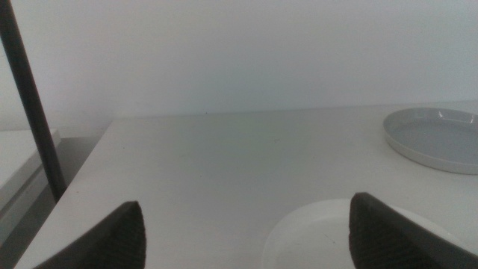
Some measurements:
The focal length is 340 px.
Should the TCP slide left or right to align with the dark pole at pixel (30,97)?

Looks like left.

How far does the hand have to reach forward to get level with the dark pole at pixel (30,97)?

Still 281 mm.

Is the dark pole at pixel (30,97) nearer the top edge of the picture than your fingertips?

Yes.

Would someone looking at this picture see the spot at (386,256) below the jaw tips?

Yes.

